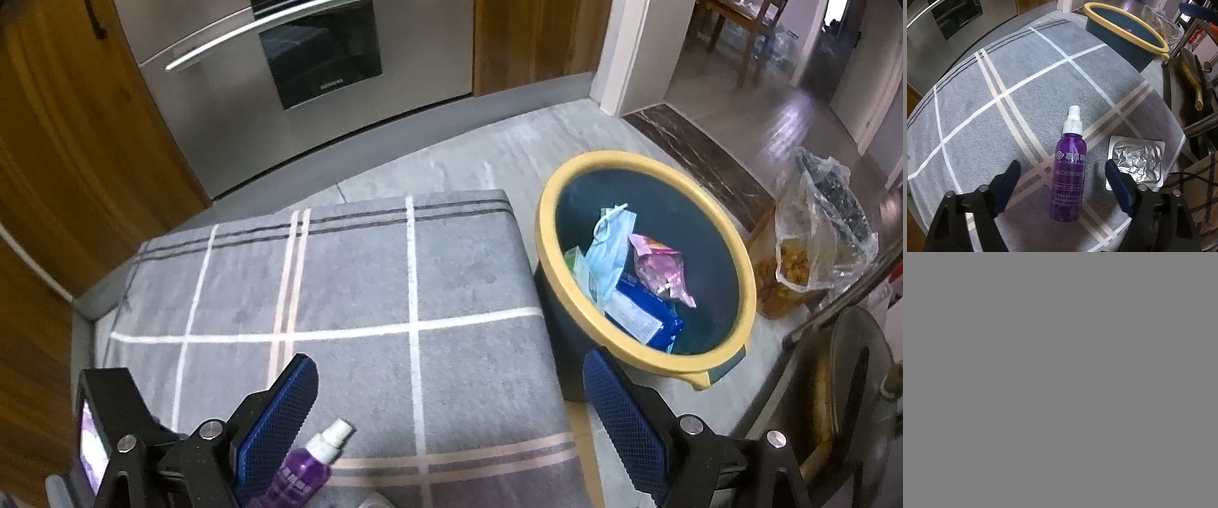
Based on this photo, what's the distance between the rug at pixel (1021, 79) and the purple bottle at pixel (1069, 174)? Tell me briefly. 147 millimetres
Based on this photo, what's the distance between pixel (1140, 95) and pixel (981, 174)? Tell me briefly. 262 millimetres
Based on this photo, what's the distance between pixel (1052, 168) and pixel (1112, 209)? Tell me briefly. 93 millimetres
Based on this photo, what's the distance between pixel (1012, 66) and pixel (1092, 182)? Tell me briefly. 206 millimetres
depth of pixel (1012, 66)
Tell me briefly. The depth is 186 millimetres.
The purple bottle at pixel (1069, 174) vs the rug at pixel (1021, 79): is the first one nearer the camera? True or false? True.
